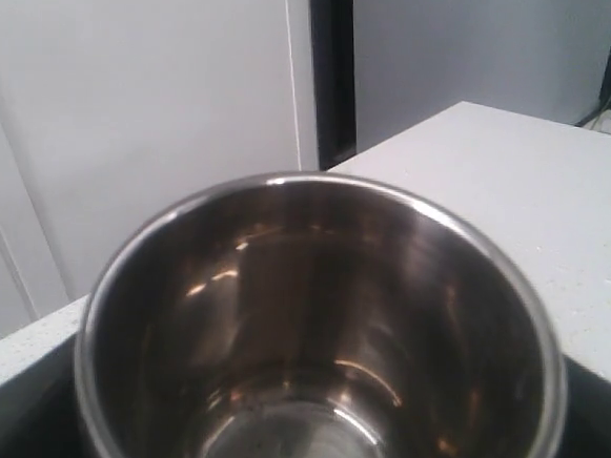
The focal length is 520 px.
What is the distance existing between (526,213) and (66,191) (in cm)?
68.7

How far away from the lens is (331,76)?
42.40 inches

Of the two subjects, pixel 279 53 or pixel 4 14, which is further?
pixel 279 53

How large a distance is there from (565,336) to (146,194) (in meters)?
0.748

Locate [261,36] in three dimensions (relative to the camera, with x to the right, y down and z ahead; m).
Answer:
(-0.085, -0.370, 0.976)

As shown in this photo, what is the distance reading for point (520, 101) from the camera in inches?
63.02

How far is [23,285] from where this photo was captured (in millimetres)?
852

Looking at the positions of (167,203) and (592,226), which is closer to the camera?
(592,226)

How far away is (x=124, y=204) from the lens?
0.916 m

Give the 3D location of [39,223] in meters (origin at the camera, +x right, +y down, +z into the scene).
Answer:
(-0.426, -0.010, 0.826)

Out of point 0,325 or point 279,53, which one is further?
point 279,53

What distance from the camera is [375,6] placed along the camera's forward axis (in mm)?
1018

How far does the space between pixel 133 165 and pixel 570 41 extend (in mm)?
1504

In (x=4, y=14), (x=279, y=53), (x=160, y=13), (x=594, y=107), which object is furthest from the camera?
(x=594, y=107)

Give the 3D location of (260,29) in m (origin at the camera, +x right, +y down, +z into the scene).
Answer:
(-0.086, -0.380, 0.969)

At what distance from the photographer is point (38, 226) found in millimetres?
827

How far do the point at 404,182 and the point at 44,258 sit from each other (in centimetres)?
61.9

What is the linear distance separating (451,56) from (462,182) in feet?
2.651

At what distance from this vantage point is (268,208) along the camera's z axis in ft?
0.352

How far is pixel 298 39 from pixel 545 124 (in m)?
0.551

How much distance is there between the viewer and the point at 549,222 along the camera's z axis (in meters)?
0.482

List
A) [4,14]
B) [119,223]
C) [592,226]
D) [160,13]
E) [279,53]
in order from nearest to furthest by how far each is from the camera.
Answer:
[592,226]
[4,14]
[160,13]
[119,223]
[279,53]

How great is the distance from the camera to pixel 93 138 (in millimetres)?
830
